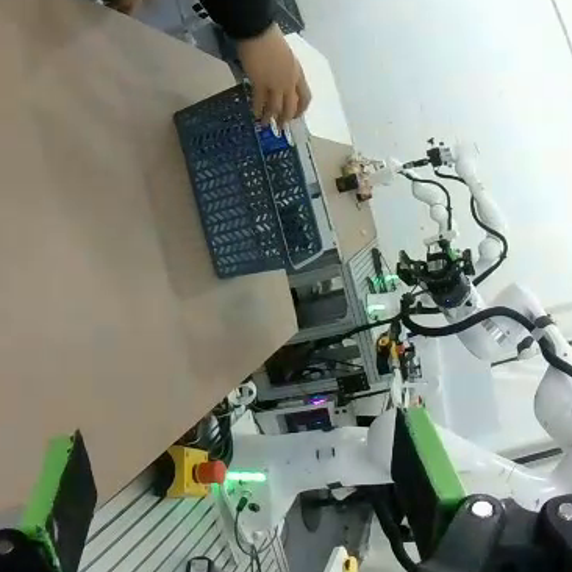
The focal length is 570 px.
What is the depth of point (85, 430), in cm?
53.2
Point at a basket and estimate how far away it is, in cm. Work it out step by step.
Pixel: (250, 185)
Endpoints: (224, 92), (271, 269)
Size in the image = √((271 - 224)² + (269 - 92)²) = 183 px
True size ≈ 26.6 cm
Depth = focal length × true size / size in the image = 570 × 26.6 / 183 = 82.9 cm
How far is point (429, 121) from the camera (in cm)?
348.9
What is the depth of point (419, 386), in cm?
250.5
